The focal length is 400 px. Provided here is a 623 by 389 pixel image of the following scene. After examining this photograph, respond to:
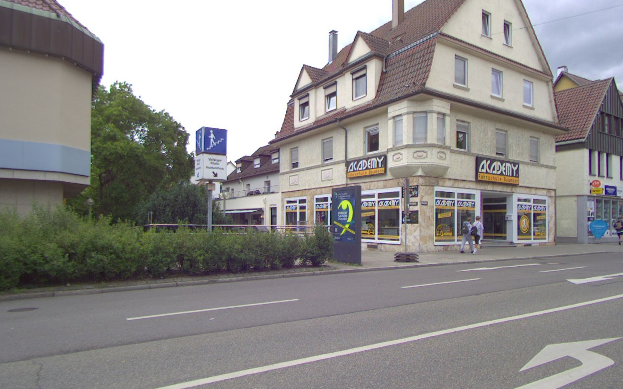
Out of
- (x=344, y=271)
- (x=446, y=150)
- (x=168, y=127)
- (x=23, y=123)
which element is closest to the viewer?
(x=344, y=271)

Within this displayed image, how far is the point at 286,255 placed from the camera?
38.1 ft

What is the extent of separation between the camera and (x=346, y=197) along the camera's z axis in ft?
45.3

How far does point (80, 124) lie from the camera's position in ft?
47.6

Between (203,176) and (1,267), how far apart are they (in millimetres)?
5266

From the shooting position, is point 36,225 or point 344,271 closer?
point 36,225

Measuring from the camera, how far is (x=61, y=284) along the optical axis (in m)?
8.33

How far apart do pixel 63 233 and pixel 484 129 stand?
2068 cm

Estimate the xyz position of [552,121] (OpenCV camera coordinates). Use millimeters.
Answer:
(15095, -4387, 26314)

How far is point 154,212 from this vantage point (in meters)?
14.8

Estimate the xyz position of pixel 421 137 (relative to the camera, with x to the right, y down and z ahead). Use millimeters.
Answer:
(5126, -2578, 19299)

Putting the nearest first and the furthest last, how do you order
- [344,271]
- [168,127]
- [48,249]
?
[48,249] < [344,271] < [168,127]

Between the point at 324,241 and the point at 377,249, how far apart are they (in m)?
8.89

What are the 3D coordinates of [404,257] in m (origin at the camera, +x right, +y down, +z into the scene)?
(3.40, 2.25, 14.82)

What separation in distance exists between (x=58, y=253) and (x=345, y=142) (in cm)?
1737

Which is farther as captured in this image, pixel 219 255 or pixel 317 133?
pixel 317 133

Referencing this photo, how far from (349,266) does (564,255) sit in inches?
436

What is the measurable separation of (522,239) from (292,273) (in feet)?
59.8

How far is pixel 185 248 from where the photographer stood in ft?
32.3

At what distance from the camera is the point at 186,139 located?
126 ft

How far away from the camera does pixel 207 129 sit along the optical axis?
1139 centimetres

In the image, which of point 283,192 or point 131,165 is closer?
point 283,192

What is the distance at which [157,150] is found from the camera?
32.9 m
